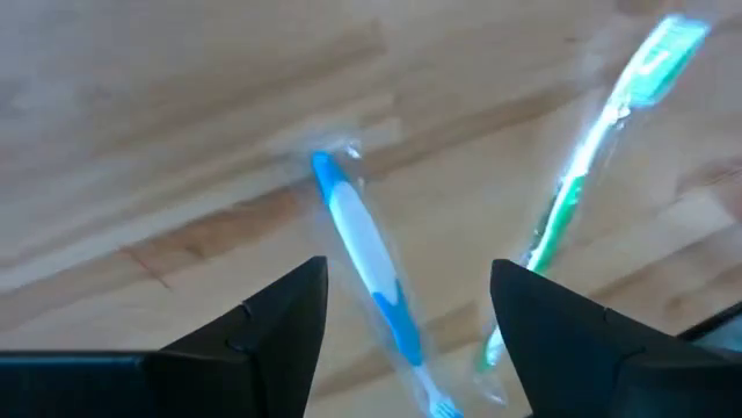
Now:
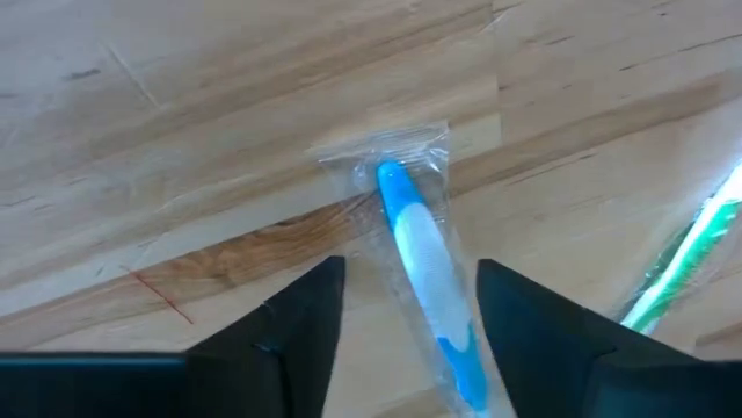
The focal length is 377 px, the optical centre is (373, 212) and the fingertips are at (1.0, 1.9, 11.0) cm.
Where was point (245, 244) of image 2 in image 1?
[214, 221]
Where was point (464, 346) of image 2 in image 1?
[395, 300]
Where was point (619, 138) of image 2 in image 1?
[490, 133]
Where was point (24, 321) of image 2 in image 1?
[33, 291]
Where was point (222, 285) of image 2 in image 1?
[195, 257]
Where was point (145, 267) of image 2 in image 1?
[133, 243]
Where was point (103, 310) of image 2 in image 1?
[98, 281]
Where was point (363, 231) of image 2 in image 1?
[305, 206]
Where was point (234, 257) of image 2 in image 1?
[206, 232]
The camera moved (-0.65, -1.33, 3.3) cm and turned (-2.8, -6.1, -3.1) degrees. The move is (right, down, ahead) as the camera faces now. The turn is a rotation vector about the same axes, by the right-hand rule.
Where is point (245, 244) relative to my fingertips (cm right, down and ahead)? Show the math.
Same point in image 1: (214, 221)
Lens distortion: small
Without the rotation = (214, 221) rotated by (2.8, 6.1, 3.1) degrees = (260, 195)
Parallax in y = 195 - 244 = -49 px
Pixels from centre = 195 - 212 = -17 px
Depth = (focal length × move down - pixels from centre × move ahead) / parallax = (377 × (-1.33) - (-17) × 3.3) / (-49) = (-501.41 - (-56.1)) / (-49) = -445.31 / (-49) = 9.1 cm
Right of the camera = (x - centre x) × depth / focal length = (245 - 373) × 9.1 / 377 = -3.1 cm
Down from the camera = (y - centre y) × depth / focal length = (244 - 212) × 9.1 / 377 = 0.8 cm
From the fingertips = (right, down, depth) - fingertips = (-3.1, 0.8, 9.1) - (1.0, 1.9, 11.0) = (-4.1, -1.1, -1.9) cm
If I closed now, would that point be between the fingertips? maybe
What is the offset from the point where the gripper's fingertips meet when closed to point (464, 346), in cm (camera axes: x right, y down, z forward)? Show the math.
Same point in image 1: (395, 300)
Lens distortion: small
Without the rotation = (395, 300) rotated by (2.8, 6.1, 3.1) degrees = (431, 284)
Parallax in y = 284 - 346 = -62 px
Pixels from centre = 284 - 212 = 72 px
Depth = (focal length × move down - pixels from centre × move ahead) / parallax = (377 × (-1.33) - 72 × 3.3) / (-62) = (-501.41 - 237.6) / (-62) = -739.01 / (-62) = 11.9 cm
Right of the camera = (x - centre x) × depth / focal length = (464 - 373) × 11.9 / 377 = 2.9 cm
Down from the camera = (y - centre y) × depth / focal length = (346 - 212) × 11.9 / 377 = 4.2 cm
From the fingertips = (right, down, depth) - fingertips = (2.9, 4.2, 11.9) - (1.0, 1.9, 11.0) = (1.9, 2.3, 0.9) cm
If I closed now, would that point be between the fingertips? no
